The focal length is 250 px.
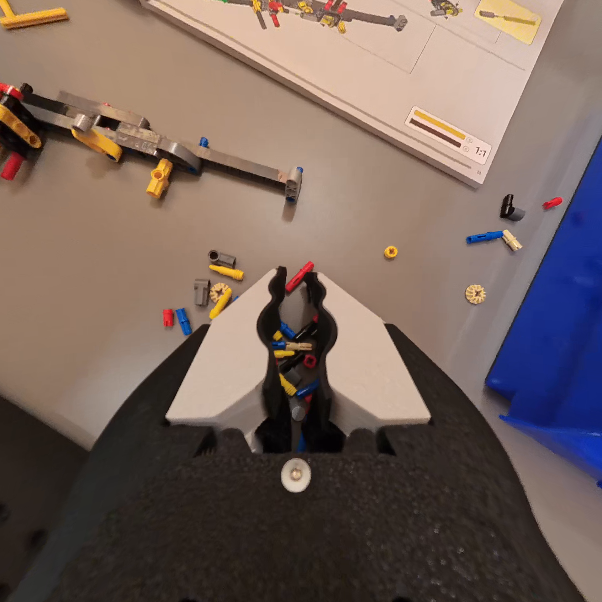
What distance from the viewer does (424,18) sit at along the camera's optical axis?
0.637ft

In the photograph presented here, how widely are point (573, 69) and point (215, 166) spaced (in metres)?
0.295

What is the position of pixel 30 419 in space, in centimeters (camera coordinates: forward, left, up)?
(13.1, 14.0, -6.1)

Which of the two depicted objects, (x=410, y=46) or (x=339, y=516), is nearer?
(x=339, y=516)

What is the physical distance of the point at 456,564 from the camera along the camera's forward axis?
0.039m

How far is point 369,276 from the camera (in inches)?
6.48

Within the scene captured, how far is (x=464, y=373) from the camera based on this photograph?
160mm

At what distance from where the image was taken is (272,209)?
0.165 metres

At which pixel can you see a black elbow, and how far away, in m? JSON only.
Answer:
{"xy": [509, 208], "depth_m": 0.174}

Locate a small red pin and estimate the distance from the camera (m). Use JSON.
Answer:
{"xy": [299, 276], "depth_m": 0.155}

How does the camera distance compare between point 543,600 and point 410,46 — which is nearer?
point 543,600

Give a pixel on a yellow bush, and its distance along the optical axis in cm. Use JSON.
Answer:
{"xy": [390, 252], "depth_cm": 16.8}

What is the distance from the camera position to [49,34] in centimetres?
16.9

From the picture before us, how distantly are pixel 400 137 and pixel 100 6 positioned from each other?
8.96 inches

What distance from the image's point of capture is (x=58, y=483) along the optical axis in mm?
119

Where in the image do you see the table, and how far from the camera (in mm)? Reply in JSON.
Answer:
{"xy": [325, 211], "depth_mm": 168}

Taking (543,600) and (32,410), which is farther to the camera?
(32,410)

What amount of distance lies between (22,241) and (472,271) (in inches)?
11.05

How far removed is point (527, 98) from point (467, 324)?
0.186m

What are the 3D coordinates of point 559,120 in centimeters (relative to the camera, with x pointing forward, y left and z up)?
(19.5, -20.0, 13.9)

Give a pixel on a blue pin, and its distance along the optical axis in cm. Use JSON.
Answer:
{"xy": [483, 236], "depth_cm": 17.0}

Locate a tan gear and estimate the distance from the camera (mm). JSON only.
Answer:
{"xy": [475, 294], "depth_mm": 169}

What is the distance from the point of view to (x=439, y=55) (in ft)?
0.625
